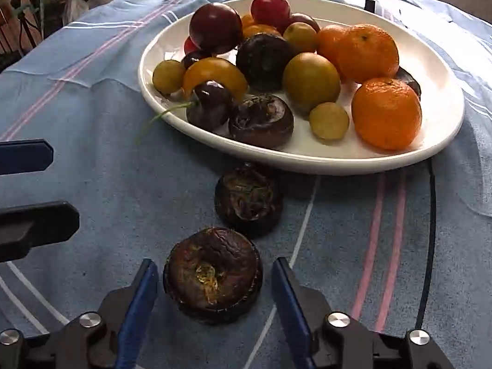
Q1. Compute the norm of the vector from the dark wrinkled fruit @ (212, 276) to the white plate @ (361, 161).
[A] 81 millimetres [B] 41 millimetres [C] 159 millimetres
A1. [A]

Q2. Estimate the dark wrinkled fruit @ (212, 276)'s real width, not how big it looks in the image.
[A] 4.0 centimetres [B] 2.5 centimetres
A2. [A]

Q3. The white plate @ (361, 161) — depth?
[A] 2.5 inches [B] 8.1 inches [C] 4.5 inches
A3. [C]

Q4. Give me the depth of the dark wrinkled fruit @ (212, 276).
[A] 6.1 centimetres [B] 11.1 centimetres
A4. [B]

